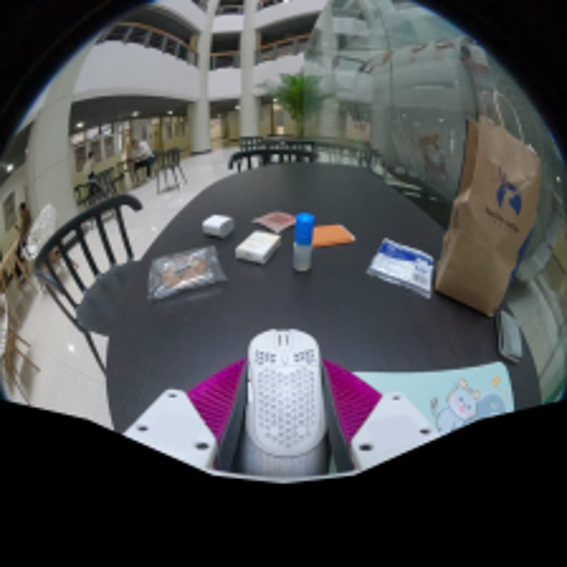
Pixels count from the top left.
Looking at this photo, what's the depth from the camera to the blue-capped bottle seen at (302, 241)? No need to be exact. 29 cm
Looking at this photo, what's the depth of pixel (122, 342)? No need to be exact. 21 cm
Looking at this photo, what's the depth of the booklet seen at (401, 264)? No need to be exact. 33 cm
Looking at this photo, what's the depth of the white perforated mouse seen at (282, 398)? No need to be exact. 11 cm
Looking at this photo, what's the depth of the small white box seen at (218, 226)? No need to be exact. 38 cm
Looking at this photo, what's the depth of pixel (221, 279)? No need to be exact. 30 cm
